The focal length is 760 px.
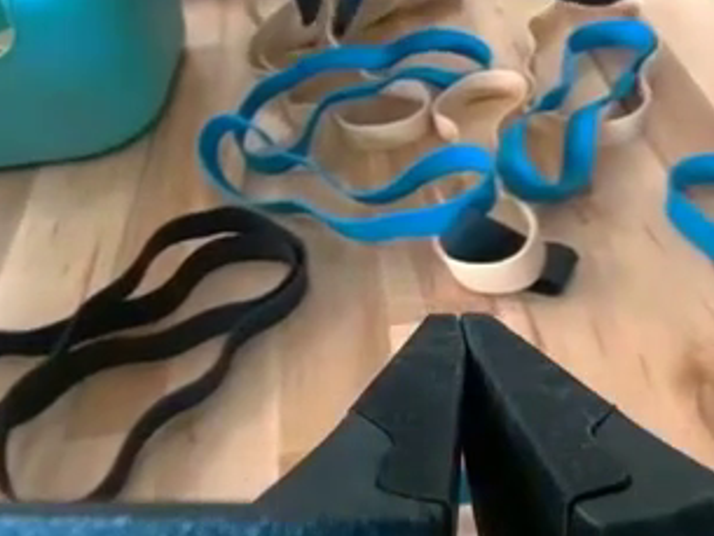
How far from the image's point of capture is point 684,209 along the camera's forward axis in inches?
11.99

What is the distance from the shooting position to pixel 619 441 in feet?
0.223

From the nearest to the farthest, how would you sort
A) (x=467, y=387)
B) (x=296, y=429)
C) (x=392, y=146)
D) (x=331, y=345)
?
(x=467, y=387) → (x=296, y=429) → (x=331, y=345) → (x=392, y=146)

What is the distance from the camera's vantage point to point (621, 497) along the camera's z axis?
58 mm

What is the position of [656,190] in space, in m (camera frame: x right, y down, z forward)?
(0.135, -0.035, 0.332)

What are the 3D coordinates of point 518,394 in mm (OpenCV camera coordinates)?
(17, 13, 79)

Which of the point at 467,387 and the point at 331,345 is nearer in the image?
the point at 467,387

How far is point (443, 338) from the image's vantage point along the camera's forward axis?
96 mm

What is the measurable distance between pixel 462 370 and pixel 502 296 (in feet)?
0.731

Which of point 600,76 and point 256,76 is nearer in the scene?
point 600,76

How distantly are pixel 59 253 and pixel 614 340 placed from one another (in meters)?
0.255

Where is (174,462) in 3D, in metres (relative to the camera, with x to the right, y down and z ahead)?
(-0.064, 0.068, 0.276)

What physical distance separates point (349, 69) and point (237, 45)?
0.099 m

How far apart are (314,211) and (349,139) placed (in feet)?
0.219

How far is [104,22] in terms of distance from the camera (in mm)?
366

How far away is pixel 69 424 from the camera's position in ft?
0.971

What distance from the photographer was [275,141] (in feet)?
1.315

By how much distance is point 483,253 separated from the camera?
304 millimetres

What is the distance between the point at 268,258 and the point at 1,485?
0.134 meters

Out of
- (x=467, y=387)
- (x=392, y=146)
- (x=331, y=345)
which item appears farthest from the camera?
(x=392, y=146)

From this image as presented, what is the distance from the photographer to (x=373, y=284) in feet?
1.054

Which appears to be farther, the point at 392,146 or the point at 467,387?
the point at 392,146

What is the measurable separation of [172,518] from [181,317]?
0.296 meters
